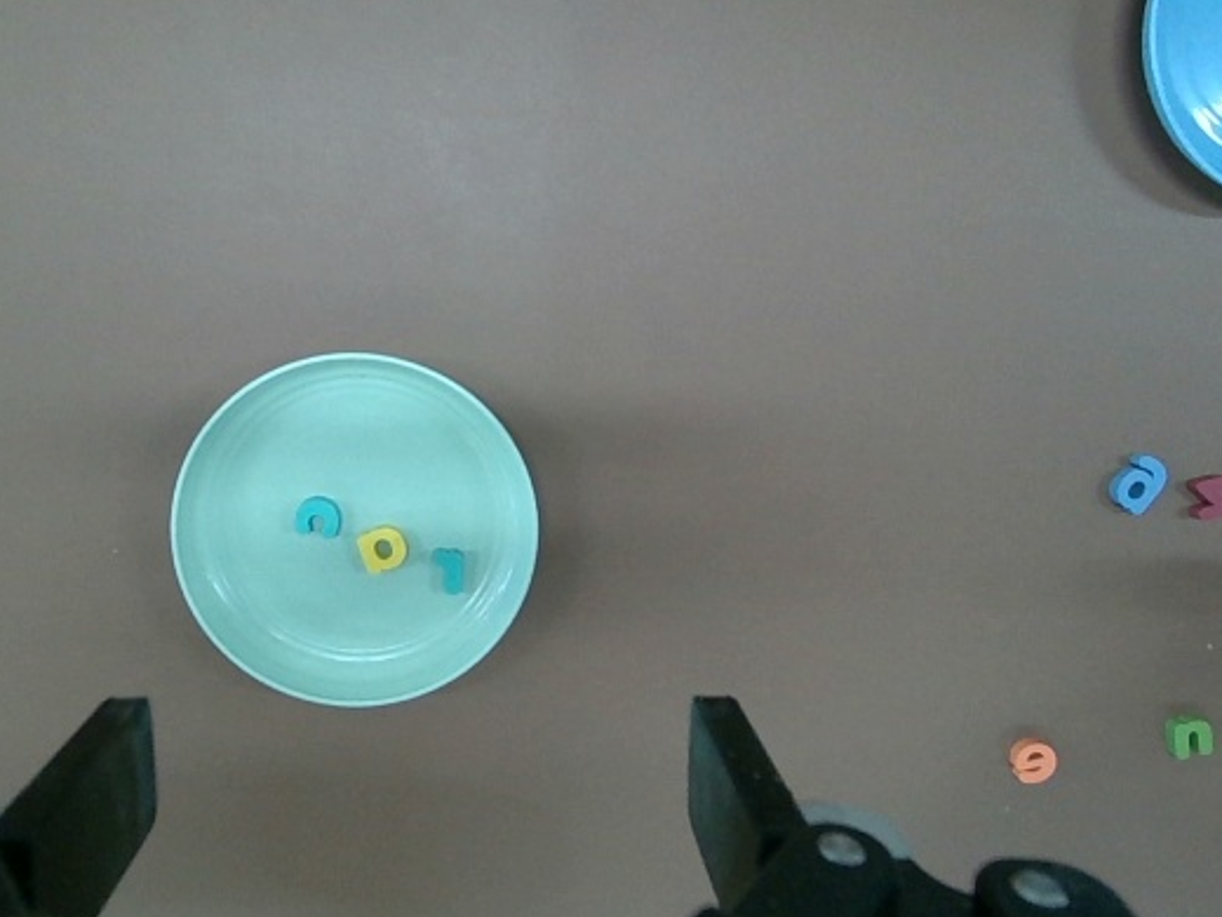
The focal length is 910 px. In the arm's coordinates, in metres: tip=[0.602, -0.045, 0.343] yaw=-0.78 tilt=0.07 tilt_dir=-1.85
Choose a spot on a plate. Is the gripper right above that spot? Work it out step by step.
Plate: pixel (372, 433)
Spot straight below the gripper: (442, 396)
Offset right in the picture ≈ -0.040 m
Offset up in the picture ≈ -0.022 m
Picture right, in the arm's axes = (cos(yaw), sin(yaw)) = (cos(-0.78), sin(-0.78)) = (0.711, -0.703)
Picture up, in the arm's axes = (-sin(yaw), cos(yaw)) = (0.703, 0.711)
Move = offset right · picture right + offset up · picture up = -0.040 · (0.711, -0.703) + (-0.022) · (0.703, 0.711) = (-0.044, 0.012) m
Target = tip + move = (0.602, -0.045) + (-0.044, 0.012) = (0.558, -0.033) m
Length of the move = √((-0.044)² + 0.012²) = 0.046 m
Lined up (within 0.02 m)? 0.046 ≥ 0.02, so no
